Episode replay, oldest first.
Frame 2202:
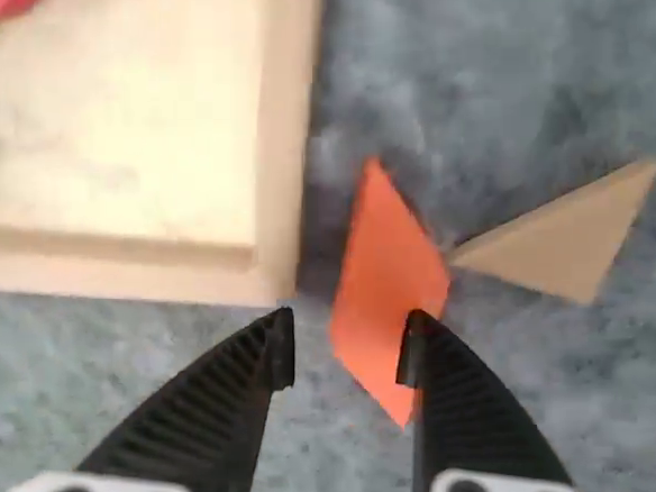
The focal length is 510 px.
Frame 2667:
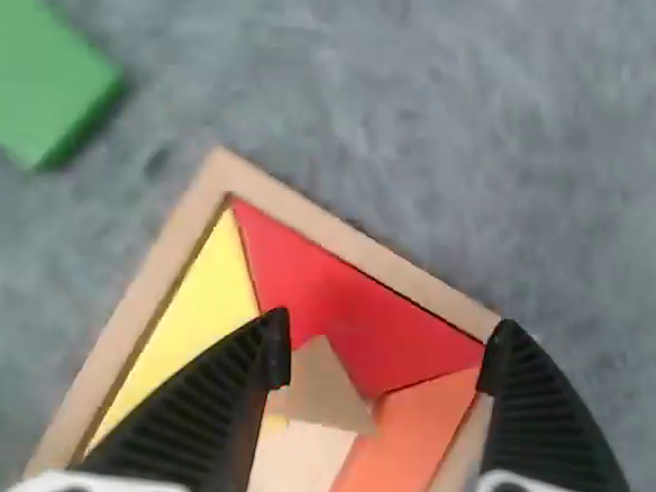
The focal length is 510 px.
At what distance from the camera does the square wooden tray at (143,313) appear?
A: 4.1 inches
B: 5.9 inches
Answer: B
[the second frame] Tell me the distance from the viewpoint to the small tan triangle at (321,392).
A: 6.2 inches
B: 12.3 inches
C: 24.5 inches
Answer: A
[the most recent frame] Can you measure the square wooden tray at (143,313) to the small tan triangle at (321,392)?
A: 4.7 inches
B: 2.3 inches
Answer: B
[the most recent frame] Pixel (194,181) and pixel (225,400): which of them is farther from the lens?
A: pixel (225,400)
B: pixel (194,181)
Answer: B
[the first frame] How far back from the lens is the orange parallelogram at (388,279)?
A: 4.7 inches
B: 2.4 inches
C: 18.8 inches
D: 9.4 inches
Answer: A
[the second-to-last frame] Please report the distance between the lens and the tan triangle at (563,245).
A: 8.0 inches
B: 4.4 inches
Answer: B
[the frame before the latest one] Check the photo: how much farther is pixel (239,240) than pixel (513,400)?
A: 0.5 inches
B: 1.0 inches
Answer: B
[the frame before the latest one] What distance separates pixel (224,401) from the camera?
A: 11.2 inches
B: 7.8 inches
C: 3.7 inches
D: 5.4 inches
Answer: C
